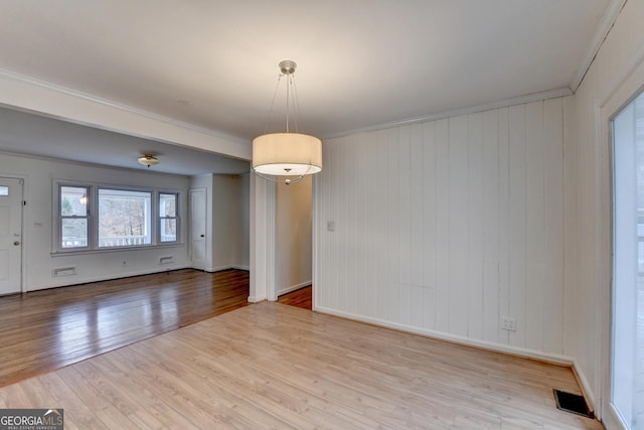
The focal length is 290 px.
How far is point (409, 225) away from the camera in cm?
336

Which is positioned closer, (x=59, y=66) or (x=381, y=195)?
(x=59, y=66)

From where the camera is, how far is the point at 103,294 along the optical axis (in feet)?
16.3

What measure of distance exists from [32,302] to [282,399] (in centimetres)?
481

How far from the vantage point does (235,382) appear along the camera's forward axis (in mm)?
2326

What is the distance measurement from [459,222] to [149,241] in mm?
6702

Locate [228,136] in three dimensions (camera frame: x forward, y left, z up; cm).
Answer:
(398, 127, 107)

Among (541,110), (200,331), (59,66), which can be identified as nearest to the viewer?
(59,66)

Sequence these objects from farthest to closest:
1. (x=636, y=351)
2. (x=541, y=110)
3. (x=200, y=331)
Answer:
(x=200, y=331), (x=541, y=110), (x=636, y=351)

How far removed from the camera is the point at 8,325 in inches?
138

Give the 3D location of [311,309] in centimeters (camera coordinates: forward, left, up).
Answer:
(416, 15, -135)

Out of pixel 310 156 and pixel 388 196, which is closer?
pixel 310 156

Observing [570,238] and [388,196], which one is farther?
[388,196]

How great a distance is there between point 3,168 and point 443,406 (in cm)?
713

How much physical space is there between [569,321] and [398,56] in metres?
2.66

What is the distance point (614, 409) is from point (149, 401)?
2.98 metres

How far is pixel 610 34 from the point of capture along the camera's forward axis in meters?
1.69

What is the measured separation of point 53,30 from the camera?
1748mm

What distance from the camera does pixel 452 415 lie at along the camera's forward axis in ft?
6.38

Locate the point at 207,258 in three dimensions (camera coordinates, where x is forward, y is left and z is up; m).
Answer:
(7.16, 2.81, -1.06)

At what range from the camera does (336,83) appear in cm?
246

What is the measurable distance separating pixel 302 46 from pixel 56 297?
5672 mm

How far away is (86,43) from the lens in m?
1.88
